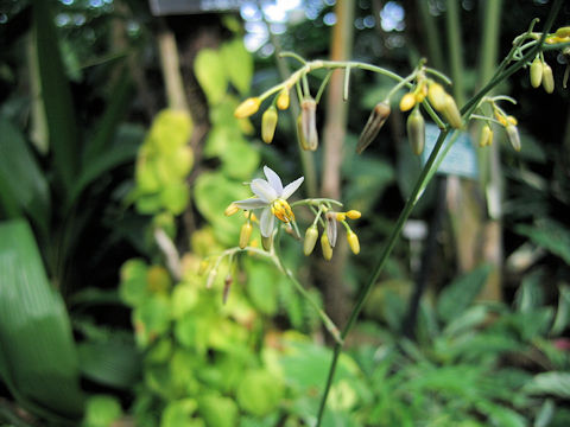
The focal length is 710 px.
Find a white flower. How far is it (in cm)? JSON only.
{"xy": [271, 201], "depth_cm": 17.3}
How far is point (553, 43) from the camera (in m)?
0.17
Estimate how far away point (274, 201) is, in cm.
17.3
